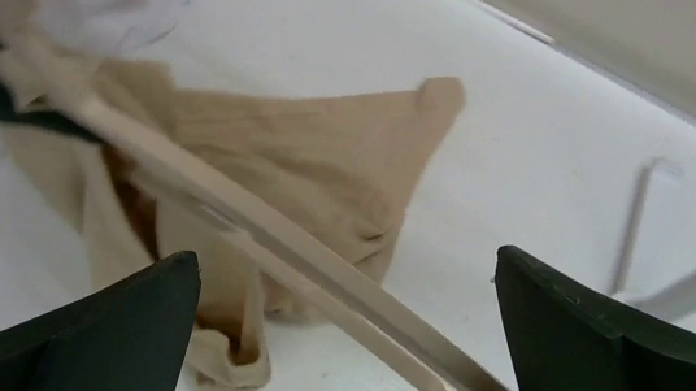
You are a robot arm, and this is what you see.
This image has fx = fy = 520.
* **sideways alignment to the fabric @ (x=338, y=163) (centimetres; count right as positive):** -2
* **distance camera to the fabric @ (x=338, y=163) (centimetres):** 49
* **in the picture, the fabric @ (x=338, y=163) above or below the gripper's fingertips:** above
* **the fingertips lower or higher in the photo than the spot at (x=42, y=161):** lower
